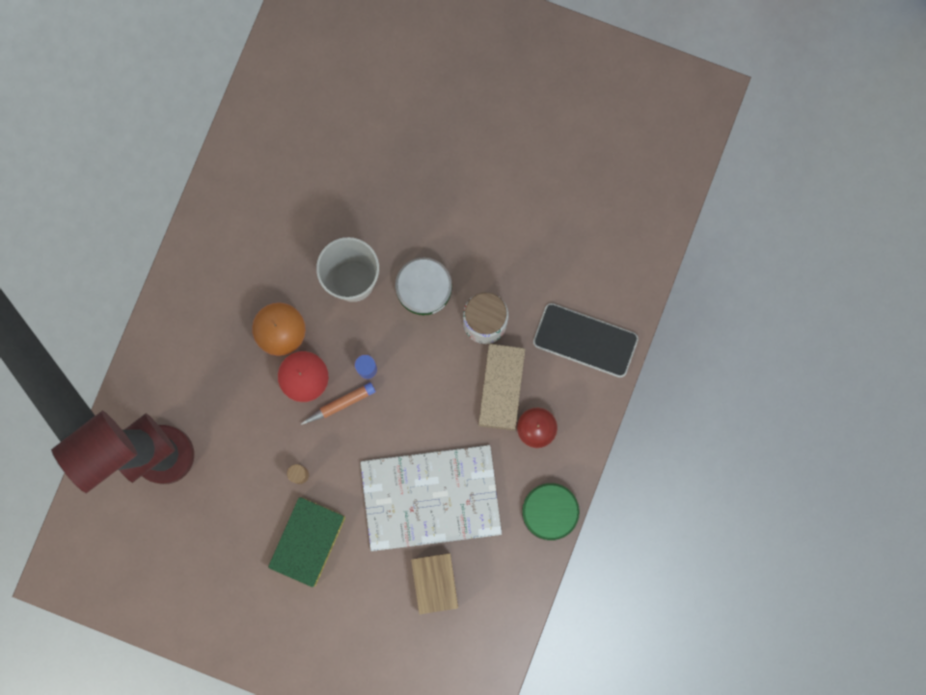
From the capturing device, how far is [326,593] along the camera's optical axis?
7.305ft

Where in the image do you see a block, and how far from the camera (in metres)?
(434, 583), 2.182 metres

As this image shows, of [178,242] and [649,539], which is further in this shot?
[649,539]

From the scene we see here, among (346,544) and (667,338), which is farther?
(667,338)

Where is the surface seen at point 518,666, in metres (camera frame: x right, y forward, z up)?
(0.082, 2.213, -0.473)

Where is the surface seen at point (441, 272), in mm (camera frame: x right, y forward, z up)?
(-33, 2252, 113)

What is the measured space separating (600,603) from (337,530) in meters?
0.890

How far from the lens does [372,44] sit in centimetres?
233.4

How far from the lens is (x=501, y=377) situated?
7.301ft

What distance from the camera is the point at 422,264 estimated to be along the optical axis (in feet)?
7.395

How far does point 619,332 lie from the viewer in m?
2.268

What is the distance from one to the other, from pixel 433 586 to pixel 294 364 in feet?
1.262

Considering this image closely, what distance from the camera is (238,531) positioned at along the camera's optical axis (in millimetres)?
2238

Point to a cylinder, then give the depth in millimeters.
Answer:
(297, 474), 2197 millimeters

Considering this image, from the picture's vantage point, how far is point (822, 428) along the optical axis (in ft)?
9.775

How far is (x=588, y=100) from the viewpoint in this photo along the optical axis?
7.618 ft

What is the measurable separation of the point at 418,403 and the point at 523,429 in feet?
0.559

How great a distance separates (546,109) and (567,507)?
0.618 m
